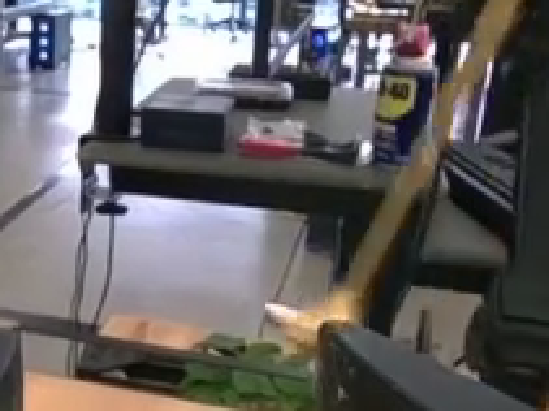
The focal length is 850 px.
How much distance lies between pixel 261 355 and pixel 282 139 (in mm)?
528

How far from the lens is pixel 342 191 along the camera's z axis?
1.07 meters

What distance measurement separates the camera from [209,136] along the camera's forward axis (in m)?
1.11

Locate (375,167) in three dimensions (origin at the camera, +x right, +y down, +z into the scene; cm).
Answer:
(11.9, -4.7, 110.7)

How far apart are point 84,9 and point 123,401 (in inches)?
219.60

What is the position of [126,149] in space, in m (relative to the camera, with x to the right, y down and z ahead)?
(-0.199, -0.075, 1.115)

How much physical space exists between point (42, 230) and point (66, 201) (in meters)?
0.36

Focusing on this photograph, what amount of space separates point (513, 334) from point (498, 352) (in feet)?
0.07

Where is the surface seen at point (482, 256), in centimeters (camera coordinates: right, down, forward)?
(24.5, 6.2, 111.1)

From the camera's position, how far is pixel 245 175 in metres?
1.07

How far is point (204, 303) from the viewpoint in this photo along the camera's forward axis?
2974mm

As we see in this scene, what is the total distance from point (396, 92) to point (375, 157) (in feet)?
0.29

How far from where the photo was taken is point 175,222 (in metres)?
3.71

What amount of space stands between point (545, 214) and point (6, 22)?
5.43 metres

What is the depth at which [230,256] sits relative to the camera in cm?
338.9

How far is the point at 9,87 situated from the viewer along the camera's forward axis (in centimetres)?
562.5

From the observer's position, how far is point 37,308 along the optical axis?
282.4 centimetres

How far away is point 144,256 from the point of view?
330.1cm
